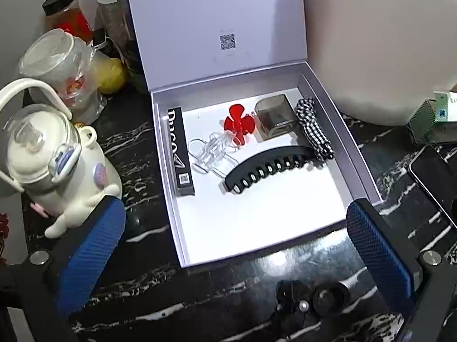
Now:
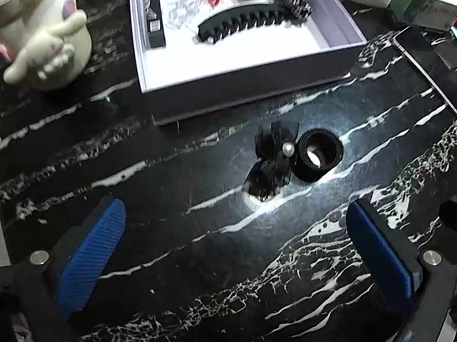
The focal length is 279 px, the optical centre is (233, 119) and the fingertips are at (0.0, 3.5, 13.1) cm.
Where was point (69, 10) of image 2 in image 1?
[100, 177]
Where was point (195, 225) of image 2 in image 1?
out of view
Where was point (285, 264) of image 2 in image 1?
out of view
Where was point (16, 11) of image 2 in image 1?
[49, 186]
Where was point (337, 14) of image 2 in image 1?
[358, 164]
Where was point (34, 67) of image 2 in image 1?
[73, 228]
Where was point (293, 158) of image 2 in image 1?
[307, 311]
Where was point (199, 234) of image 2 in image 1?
out of view
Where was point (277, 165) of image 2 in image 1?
[294, 319]
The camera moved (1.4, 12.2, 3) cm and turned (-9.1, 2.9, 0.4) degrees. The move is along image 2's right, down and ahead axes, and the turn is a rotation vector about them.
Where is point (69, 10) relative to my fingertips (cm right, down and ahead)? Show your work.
In image 1: (100, 177)
Lens distortion: too large to triangulate
Estimated depth ≈ 21.5 cm
Right of the camera ≈ -15.5 cm
Down from the camera ≈ -10.4 cm
From the fingertips = (right, down, depth) − fingertips = (-15.5, -10.4, 21.5) − (0.0, 3.5, 13.1) = (-15.5, -13.9, 8.4) cm
Between the fingers? no
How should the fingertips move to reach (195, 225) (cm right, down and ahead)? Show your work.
In image 1: out of view, so can't triangulate
Estimated depth ≈ 22.8 cm
Right of the camera ≈ -3.3 cm
Down from the camera ≈ 9.2 cm
From the fingertips = (right, down, depth) − fingertips = (-3.3, 9.2, 22.8) − (0.0, 3.5, 13.1) = (-3.3, 5.7, 9.7) cm
Between the fingers? no
